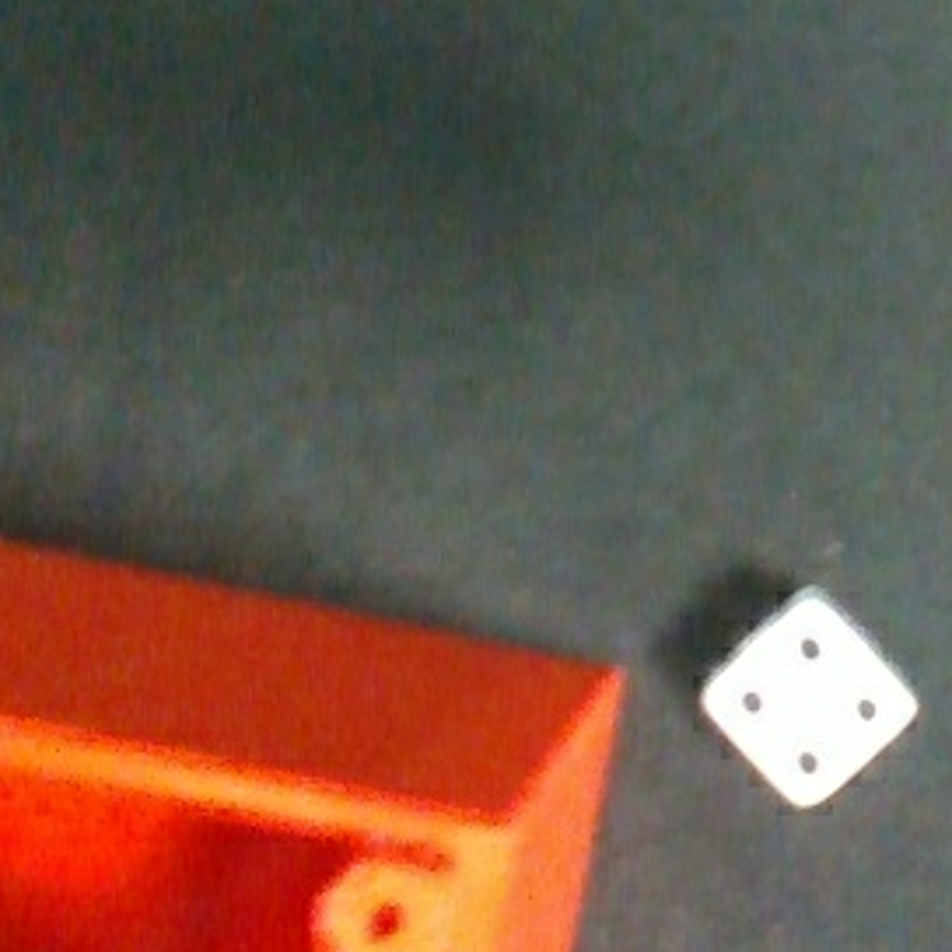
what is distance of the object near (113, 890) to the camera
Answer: 23.3 cm
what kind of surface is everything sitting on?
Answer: a plain dark grey surface
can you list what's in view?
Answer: there's a white die with black dots and part of a red-orange box-like object.
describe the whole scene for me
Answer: a white die lies on a dark grey surface toward the lower right, with four dots showing on top. to its left, a red-orange box-like object with straight edges and a small round hole near its corner is partly cut off by the edge of the photo. the rest of the surface is bare, and the picture is a bit blurry.
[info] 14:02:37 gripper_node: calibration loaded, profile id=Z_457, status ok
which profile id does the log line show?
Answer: the log line shows profile id Z_457.
